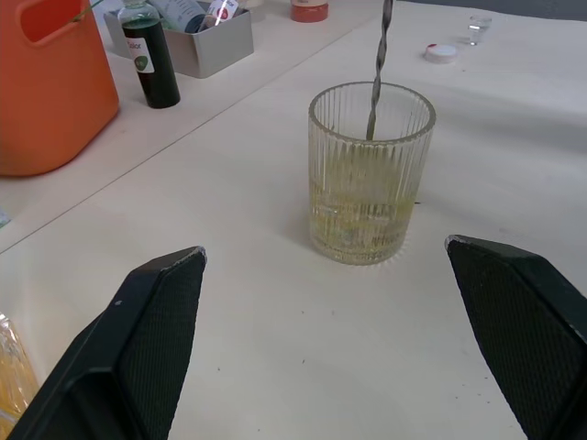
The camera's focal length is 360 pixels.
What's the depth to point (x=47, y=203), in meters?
0.304 m
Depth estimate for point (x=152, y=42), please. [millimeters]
357 mm
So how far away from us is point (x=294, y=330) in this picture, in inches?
8.2 in
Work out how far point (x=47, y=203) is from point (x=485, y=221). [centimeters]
35.1 cm
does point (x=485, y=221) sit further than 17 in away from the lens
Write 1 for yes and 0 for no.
0
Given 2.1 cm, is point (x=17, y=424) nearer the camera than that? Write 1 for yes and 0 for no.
0
